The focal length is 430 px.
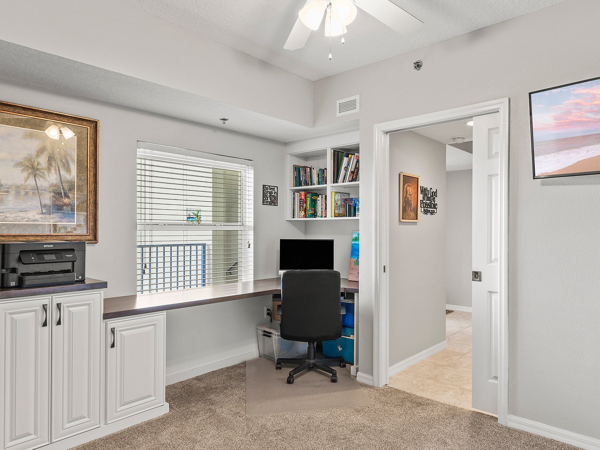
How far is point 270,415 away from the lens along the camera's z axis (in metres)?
2.89

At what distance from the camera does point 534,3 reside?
2.47 metres

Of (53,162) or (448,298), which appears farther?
(448,298)

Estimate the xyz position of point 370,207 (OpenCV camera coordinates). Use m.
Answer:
(0.58, -0.14, 3.42)

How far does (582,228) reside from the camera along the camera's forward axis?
237 cm

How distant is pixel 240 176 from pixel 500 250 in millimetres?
2490

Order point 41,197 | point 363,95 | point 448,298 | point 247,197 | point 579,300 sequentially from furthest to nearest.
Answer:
point 448,298 → point 247,197 → point 363,95 → point 41,197 → point 579,300

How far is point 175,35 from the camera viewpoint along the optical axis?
2885mm

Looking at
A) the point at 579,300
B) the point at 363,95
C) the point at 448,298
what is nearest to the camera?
the point at 579,300

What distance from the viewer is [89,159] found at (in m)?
3.15

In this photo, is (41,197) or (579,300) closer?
(579,300)

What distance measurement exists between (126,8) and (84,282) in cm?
166

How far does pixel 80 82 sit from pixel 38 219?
3.02ft

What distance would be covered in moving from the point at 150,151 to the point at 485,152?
2574mm

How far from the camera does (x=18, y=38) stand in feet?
7.45

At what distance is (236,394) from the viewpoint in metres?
3.28

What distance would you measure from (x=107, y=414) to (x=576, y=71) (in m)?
3.46

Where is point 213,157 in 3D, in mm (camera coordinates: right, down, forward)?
(-773, -605, 3956)

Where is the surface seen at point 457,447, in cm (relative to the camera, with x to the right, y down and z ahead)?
(91, 129, 240)

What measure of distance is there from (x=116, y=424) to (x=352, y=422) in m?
1.48

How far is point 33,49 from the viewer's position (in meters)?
2.32

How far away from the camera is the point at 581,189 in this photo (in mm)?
2375

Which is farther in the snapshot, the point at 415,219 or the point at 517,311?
the point at 415,219
